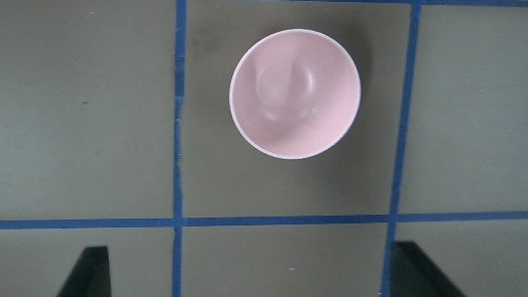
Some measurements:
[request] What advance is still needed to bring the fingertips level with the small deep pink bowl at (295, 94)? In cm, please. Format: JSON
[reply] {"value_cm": 30.8}
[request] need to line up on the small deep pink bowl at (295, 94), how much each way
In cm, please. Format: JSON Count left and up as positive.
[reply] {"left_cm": -6.9, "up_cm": 2.0}
